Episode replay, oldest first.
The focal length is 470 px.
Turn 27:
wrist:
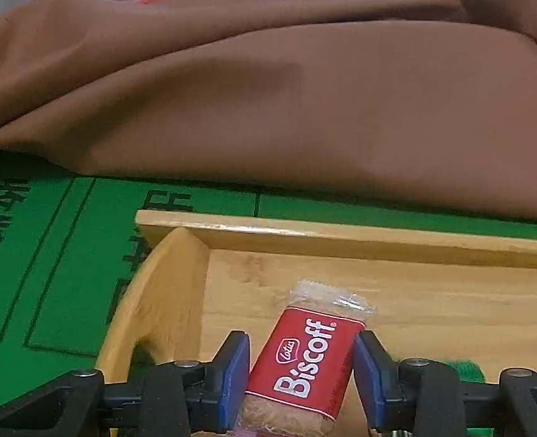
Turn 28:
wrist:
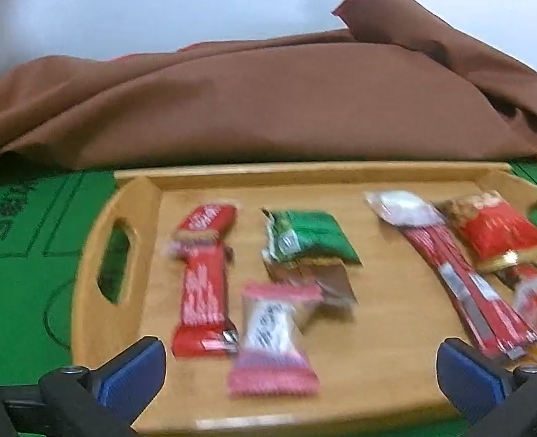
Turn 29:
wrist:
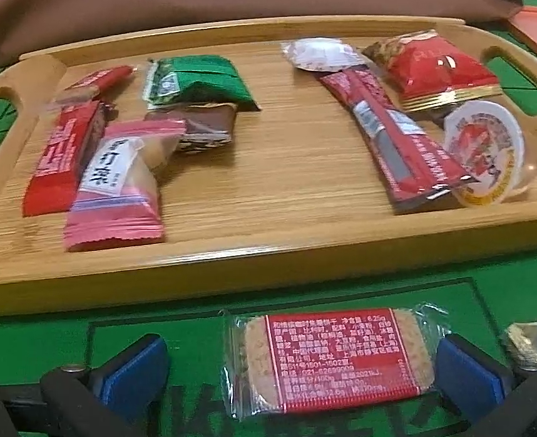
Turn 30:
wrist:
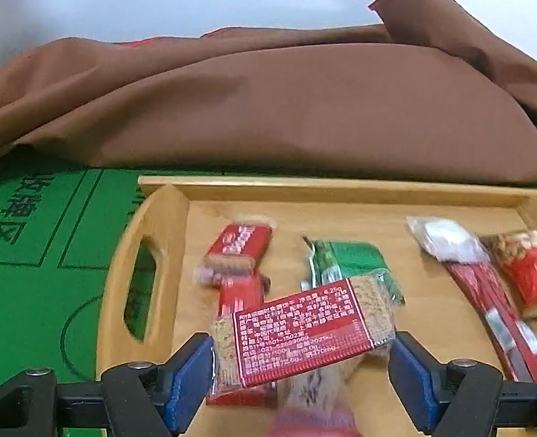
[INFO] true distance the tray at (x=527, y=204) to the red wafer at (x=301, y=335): 33 centimeters.
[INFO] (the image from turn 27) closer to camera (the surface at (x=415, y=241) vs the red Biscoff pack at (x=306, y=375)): The red Biscoff pack at (x=306, y=375).
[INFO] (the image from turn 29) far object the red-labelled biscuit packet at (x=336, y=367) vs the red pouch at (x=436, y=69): The red pouch.
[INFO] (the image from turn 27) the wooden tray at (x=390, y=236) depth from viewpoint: 26 centimeters.
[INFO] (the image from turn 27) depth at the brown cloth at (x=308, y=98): 30 centimeters.
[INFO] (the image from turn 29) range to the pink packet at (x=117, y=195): 18 centimeters.
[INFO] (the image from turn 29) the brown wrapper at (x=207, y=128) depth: 22 centimeters.
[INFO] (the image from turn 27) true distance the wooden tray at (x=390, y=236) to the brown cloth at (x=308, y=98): 10 centimeters.
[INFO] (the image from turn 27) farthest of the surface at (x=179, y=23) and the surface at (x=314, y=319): The surface at (x=179, y=23).
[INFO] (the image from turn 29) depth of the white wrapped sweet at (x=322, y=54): 29 centimeters.
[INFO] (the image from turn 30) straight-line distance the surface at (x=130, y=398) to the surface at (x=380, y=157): 38 centimeters.
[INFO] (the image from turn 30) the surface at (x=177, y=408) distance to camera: 10 centimeters.
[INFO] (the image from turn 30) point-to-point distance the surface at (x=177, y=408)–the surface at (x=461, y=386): 7 centimeters.
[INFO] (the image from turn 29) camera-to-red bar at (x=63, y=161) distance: 22 centimeters.
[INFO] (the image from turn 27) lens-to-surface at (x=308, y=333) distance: 15 centimeters.
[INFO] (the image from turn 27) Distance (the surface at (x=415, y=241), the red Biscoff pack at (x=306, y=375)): 15 centimeters.
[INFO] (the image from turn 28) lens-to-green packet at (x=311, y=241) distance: 30 centimeters.
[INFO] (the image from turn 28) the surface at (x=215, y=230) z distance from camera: 33 centimeters.
